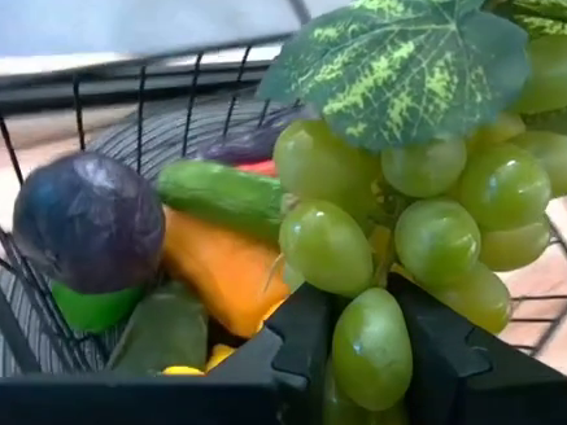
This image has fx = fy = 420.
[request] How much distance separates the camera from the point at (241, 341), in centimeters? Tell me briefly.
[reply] The point at (241, 341) lies at roughly 24.4 centimeters from the camera.
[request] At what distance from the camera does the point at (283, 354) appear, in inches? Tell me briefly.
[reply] Relative to the camera, the point at (283, 354) sits at a depth of 2.5 inches.
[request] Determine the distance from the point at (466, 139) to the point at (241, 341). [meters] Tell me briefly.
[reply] Measured in 3D, the distance from the point at (466, 139) to the point at (241, 341) is 0.191 meters.
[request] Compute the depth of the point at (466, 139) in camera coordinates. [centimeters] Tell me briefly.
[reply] The camera sees the point at (466, 139) at a depth of 8.8 centimeters.
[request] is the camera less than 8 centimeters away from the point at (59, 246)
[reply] No
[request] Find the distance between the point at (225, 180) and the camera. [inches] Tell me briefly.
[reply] Measured from the camera, the point at (225, 180) is 8.9 inches away.
